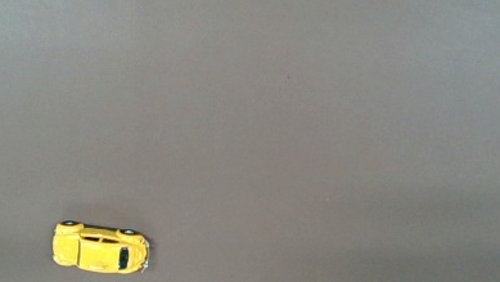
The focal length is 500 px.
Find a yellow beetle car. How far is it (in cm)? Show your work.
Position in the image: (93, 249)
Edge pixels: (52, 241), (148, 256)
Size in pixels = √((148 − 52)² + (256 − 241)²) = 97 px
True size ≈ 10.6 cm
Depth = focal length × true size / size in pixels = 500 × 10.6 / 97 = 54.6 cm
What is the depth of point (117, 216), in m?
0.559
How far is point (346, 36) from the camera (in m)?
0.516
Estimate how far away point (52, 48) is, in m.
0.533
